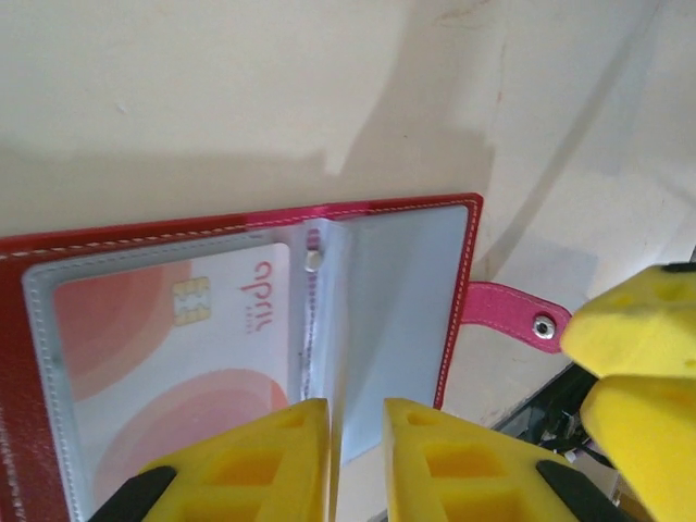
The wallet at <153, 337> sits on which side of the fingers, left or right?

left

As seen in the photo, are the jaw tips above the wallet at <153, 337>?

no

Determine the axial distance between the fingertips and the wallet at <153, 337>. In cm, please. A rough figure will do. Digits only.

1

